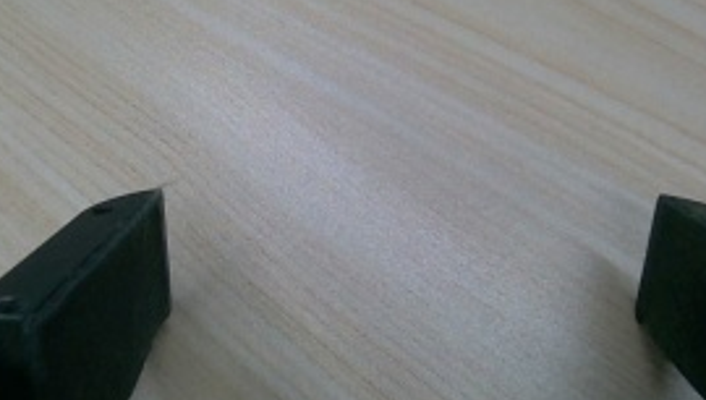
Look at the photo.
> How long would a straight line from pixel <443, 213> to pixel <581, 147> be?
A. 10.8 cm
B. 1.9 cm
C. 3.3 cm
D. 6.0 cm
C
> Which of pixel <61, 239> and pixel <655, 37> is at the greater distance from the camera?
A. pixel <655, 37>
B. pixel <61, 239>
A
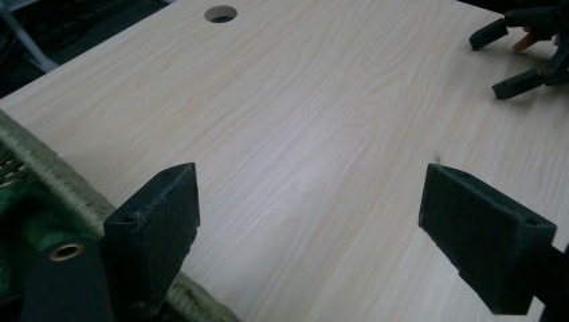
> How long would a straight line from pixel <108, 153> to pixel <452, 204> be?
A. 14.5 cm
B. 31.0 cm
B
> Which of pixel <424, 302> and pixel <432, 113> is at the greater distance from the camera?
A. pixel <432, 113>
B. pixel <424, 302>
A
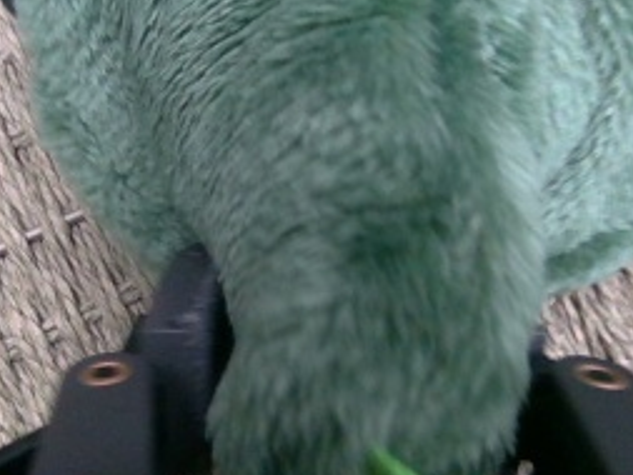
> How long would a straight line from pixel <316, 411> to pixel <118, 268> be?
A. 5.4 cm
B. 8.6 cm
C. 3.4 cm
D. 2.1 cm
B
